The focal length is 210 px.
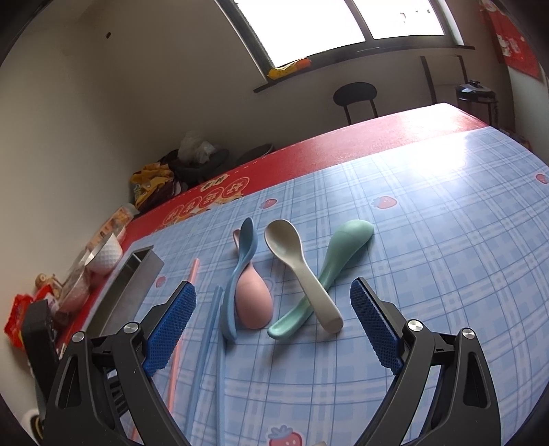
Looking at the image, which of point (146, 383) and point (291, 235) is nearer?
point (146, 383)

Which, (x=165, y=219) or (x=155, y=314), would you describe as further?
(x=165, y=219)

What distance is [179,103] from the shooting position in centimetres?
109.4

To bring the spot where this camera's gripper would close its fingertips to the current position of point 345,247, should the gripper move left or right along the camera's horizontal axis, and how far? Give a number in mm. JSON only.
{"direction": "right", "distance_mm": 66}

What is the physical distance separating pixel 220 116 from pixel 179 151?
0.323 metres

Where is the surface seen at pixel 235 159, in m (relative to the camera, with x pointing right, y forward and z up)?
(-0.224, 1.292, 0.440)

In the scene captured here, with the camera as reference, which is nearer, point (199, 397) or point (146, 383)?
point (146, 383)

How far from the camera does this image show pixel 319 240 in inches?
8.82

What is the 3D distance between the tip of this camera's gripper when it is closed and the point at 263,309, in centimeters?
6.0

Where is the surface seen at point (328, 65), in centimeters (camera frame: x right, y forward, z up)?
(30.9, 86.6, 87.5)

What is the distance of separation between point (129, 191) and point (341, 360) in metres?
1.254

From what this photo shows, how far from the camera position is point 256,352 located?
15.6 cm

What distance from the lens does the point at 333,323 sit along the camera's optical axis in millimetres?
139

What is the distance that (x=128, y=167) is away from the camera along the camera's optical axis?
1.005 m

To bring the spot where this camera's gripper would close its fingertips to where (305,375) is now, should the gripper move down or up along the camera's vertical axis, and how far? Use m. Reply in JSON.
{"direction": "down", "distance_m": 0.070}

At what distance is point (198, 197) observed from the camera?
0.548 m

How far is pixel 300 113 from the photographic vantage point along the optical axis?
1068 mm

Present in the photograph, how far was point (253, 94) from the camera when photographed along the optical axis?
1.033 m

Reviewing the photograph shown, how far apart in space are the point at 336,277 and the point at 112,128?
1.399 meters

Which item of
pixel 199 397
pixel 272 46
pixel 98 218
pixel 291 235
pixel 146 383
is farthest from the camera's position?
pixel 272 46

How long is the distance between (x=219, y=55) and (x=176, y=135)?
1.991 ft

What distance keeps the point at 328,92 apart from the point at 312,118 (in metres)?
0.187

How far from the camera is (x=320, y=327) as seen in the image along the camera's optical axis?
0.493 feet

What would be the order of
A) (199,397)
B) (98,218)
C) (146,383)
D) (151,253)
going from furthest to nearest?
(98,218) → (151,253) → (199,397) → (146,383)

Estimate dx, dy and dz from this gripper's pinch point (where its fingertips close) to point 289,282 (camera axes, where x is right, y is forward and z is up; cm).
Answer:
(1.7, 7.1, -1.6)

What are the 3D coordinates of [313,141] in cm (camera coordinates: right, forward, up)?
(10.2, 47.2, 20.6)

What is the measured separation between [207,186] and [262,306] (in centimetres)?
48.6
